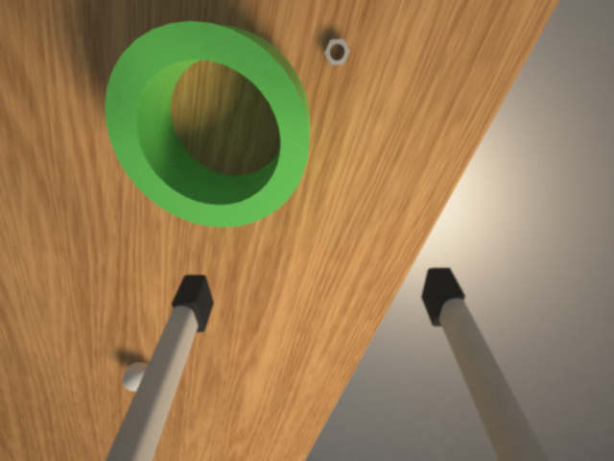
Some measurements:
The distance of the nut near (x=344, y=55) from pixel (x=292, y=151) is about 3 inches.
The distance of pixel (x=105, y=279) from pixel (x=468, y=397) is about 68 inches.
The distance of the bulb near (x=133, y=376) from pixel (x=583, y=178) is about 48 inches.
